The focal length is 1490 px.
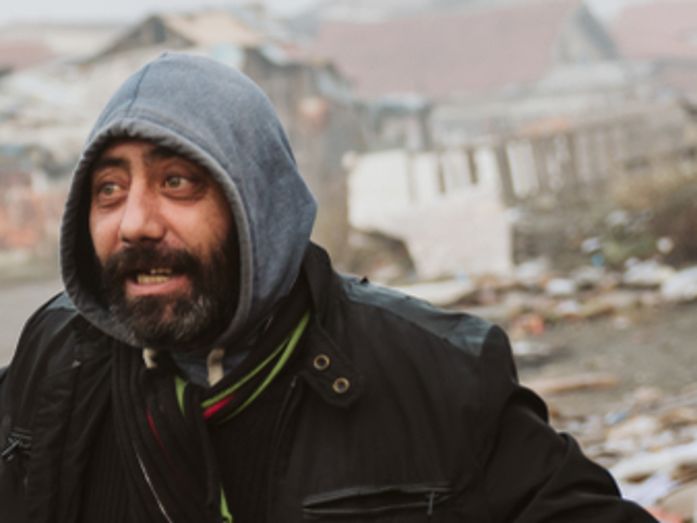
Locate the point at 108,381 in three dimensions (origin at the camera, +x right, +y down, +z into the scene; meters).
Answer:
(-0.36, 0.18, 2.21)

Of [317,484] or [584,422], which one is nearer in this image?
[317,484]

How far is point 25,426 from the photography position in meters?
2.26

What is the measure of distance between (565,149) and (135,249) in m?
22.1

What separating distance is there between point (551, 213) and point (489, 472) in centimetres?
1901

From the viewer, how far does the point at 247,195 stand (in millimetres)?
2095

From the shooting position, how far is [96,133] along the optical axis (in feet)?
6.87

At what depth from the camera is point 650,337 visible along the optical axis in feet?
38.0

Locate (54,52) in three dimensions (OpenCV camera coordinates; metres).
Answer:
(-11.24, -8.01, 56.00)

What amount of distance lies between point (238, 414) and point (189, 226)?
0.92ft

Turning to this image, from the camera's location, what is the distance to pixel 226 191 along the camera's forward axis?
209 cm

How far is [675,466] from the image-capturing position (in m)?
6.77

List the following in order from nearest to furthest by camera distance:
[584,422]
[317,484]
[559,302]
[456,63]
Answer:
1. [317,484]
2. [584,422]
3. [559,302]
4. [456,63]

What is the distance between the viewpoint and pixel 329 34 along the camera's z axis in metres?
58.4

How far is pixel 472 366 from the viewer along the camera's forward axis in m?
2.08

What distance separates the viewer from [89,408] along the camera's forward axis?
2.19 metres

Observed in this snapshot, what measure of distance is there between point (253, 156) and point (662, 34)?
69.4m

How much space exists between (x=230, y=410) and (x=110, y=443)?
8.3 inches

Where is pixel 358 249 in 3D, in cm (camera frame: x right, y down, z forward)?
(11, -15, 1752)

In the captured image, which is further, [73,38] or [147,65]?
[73,38]

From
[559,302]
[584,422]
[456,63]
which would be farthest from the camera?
[456,63]

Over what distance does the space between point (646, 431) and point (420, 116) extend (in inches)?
1346
